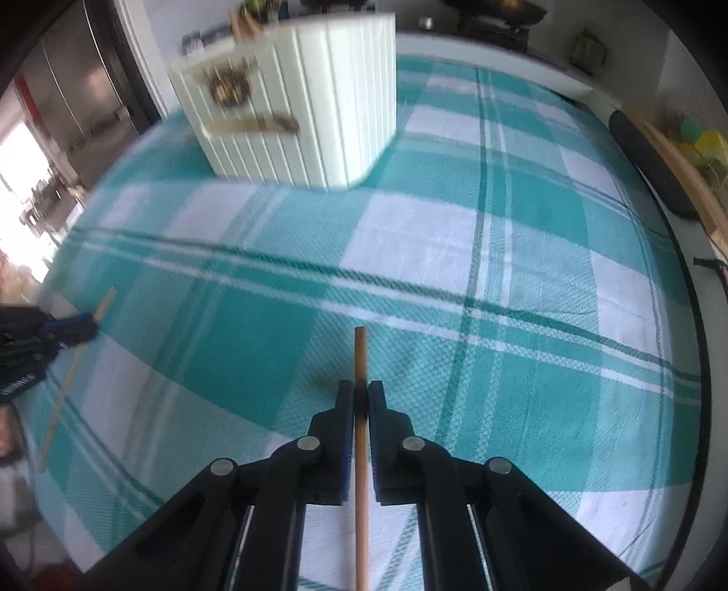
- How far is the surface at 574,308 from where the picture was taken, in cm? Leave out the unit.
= 14.4
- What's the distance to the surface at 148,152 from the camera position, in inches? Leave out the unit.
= 11.8
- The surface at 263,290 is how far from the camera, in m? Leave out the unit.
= 0.165
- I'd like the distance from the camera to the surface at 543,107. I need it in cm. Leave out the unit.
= 27.9
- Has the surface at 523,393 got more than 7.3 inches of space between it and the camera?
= no
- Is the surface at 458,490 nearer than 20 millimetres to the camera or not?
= no
